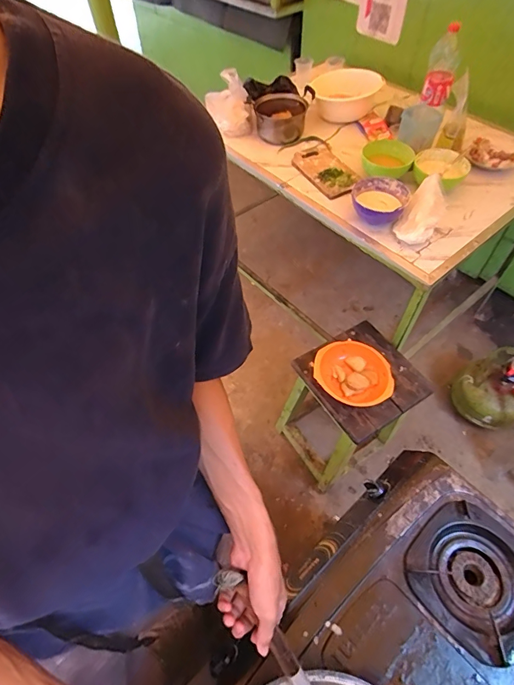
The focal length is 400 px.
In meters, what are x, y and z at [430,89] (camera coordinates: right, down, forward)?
(0.530, -0.773, 1.215)

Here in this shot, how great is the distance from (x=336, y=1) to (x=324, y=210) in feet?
3.624

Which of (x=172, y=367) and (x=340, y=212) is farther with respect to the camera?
(x=340, y=212)

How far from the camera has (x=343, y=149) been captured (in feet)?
4.261

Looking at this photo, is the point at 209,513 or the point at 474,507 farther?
the point at 474,507

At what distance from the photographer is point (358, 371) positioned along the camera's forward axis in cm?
112.2

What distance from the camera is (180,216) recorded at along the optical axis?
7.92 inches

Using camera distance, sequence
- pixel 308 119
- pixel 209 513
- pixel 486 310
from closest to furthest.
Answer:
pixel 209 513
pixel 308 119
pixel 486 310

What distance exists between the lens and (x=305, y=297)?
192.9 centimetres

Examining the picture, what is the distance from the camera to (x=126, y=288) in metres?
0.209

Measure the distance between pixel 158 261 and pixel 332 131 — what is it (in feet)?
4.543

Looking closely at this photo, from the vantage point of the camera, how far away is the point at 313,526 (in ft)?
4.383

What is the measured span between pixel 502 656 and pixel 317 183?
3.761ft

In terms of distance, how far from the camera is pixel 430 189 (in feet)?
3.400

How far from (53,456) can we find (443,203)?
44.07 inches

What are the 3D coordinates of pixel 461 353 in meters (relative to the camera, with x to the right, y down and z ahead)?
(0.884, 0.049, 1.717)

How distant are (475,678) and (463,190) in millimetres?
1152

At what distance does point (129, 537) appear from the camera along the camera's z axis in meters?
0.361

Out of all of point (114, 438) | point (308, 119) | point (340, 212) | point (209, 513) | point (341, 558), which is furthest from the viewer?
point (308, 119)

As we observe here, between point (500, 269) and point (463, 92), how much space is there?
0.889 metres

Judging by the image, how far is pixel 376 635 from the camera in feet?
2.169

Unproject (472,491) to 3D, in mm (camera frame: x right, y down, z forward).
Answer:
(430, 298, 793)

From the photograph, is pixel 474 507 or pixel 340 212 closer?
pixel 474 507
